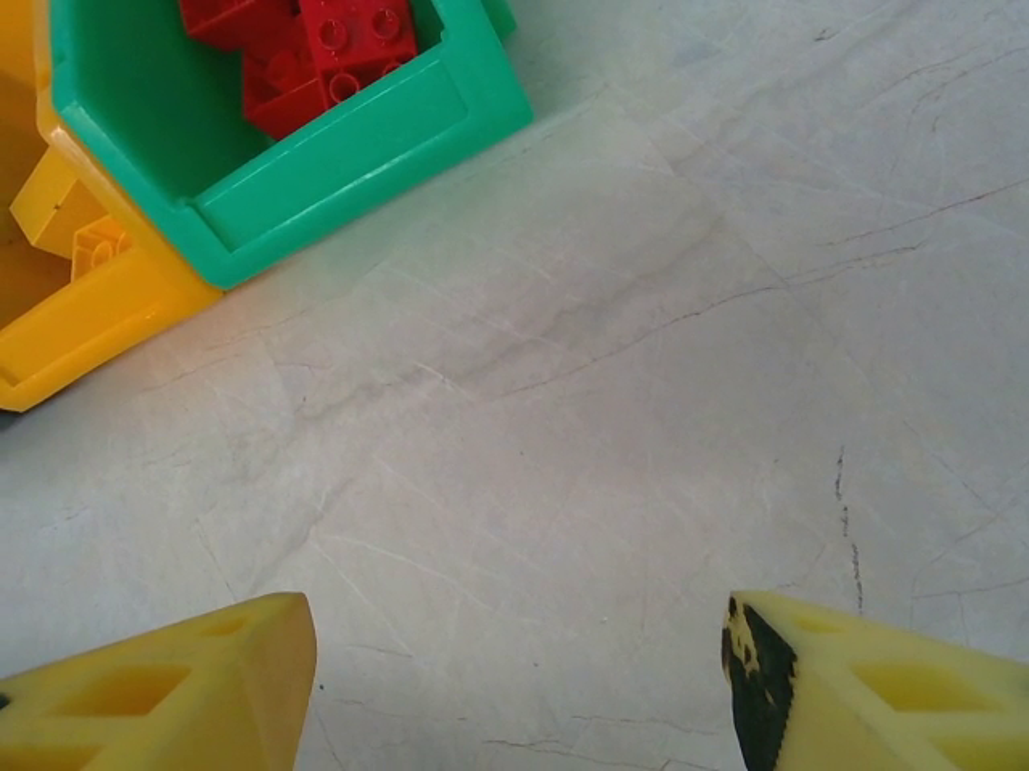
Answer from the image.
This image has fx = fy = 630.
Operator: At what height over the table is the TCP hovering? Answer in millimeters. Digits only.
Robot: 79
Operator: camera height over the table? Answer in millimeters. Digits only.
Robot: 168
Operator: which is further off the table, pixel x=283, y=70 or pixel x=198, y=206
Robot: pixel x=198, y=206
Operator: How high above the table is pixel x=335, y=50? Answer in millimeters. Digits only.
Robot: 42
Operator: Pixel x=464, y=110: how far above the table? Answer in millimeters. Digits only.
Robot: 34
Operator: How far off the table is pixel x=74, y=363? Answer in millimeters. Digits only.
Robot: 33
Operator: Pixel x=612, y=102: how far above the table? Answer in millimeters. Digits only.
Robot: 0
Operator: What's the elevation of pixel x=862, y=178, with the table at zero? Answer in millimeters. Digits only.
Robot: 0
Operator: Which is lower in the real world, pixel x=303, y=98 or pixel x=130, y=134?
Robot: pixel x=303, y=98
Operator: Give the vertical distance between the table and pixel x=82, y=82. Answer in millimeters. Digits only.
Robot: 78
